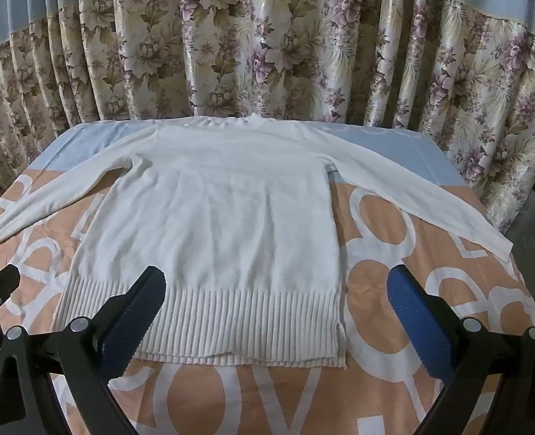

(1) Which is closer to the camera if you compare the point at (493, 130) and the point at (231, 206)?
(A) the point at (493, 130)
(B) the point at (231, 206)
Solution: (B)
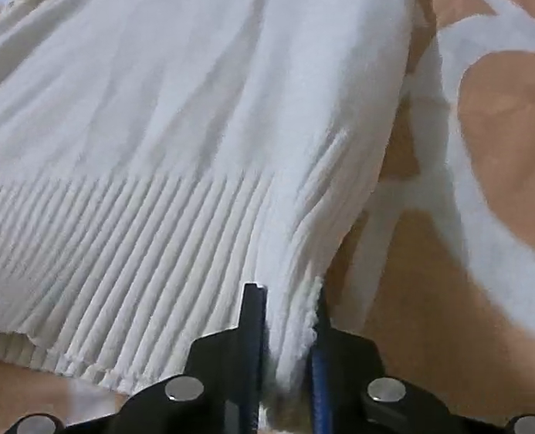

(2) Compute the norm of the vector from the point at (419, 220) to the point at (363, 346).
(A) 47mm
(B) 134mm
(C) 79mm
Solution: (C)
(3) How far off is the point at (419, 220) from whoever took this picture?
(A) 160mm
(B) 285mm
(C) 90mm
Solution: (A)
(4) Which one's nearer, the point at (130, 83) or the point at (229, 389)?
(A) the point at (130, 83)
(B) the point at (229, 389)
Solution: (B)
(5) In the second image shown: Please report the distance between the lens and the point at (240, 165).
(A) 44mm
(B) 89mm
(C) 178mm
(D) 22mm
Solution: (C)
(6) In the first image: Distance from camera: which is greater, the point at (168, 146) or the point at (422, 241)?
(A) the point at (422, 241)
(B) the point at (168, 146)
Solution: (B)
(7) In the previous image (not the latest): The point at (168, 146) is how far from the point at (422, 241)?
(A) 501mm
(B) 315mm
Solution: (A)
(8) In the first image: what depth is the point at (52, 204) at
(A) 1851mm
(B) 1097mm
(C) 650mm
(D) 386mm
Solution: (D)
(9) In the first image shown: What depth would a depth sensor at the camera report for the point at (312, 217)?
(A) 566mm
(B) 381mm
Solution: (B)
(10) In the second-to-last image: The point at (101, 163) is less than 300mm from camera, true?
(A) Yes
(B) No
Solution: (B)
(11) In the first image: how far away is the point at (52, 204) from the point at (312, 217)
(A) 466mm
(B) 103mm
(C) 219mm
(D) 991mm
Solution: (A)
